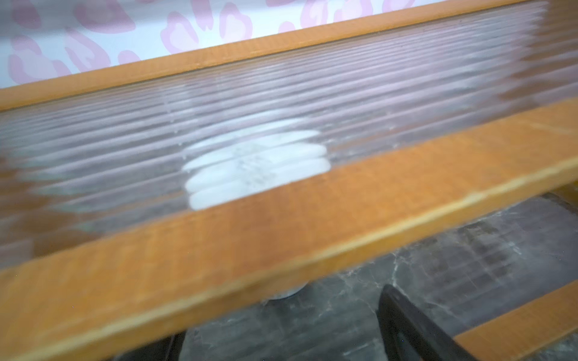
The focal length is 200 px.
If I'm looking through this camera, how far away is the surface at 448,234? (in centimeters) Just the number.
19.9

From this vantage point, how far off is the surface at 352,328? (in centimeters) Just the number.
15.7

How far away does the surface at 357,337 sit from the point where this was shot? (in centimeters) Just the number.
15.3

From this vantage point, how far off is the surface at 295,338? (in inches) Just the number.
6.1

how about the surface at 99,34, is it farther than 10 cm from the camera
Yes.

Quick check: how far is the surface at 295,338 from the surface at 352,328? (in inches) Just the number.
1.8

